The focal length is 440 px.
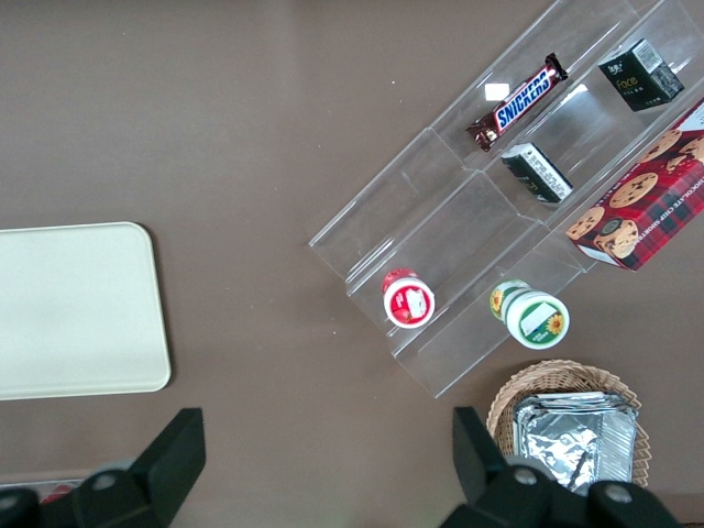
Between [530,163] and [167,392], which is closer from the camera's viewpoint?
[530,163]

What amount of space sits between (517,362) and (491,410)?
7.9cm

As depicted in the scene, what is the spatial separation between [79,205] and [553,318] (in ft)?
1.989

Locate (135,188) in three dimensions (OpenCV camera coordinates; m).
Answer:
(-0.302, -0.098, 0.595)

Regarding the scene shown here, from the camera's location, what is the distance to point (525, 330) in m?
0.387

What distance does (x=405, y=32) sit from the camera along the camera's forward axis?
560 mm

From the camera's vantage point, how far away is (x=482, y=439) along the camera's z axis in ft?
0.383

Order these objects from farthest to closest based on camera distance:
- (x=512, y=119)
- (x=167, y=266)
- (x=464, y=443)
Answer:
(x=167, y=266) → (x=512, y=119) → (x=464, y=443)

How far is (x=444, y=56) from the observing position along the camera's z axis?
56.3 centimetres

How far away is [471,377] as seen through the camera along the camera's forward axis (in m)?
0.638

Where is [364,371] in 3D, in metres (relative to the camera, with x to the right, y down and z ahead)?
(0.009, 0.161, 0.634)

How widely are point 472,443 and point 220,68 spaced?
1.900ft

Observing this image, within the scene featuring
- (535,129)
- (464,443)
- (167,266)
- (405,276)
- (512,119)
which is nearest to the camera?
(464,443)

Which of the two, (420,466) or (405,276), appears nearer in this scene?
(405,276)

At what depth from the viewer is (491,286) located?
1.940 ft

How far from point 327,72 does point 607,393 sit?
1.836 ft

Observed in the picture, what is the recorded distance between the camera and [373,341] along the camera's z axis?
2.062 ft

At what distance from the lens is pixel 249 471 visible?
664mm

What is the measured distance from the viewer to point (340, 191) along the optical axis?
593mm

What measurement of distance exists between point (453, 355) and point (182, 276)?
39.4 cm

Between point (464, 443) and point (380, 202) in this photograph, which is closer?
point (464, 443)

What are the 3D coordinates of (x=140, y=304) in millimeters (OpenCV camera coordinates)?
(-310, 62, 622)

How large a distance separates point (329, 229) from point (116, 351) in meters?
0.358
